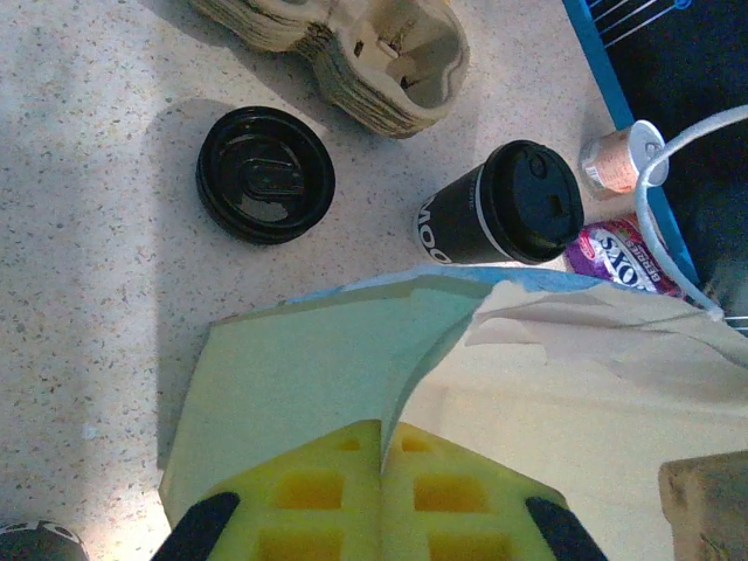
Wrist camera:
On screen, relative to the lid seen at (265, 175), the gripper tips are lower.
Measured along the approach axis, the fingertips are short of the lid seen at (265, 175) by 9.5 in.
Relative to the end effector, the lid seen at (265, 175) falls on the left.
